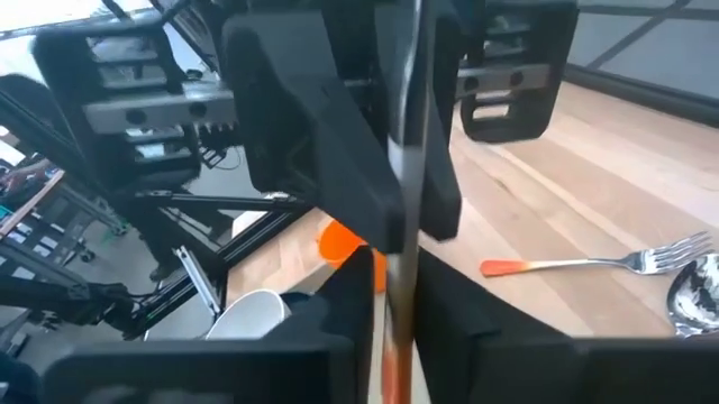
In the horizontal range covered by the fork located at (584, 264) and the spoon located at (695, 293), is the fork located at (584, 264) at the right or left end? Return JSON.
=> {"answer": "left"}
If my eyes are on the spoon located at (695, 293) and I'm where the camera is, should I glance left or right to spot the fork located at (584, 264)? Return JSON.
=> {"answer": "left"}
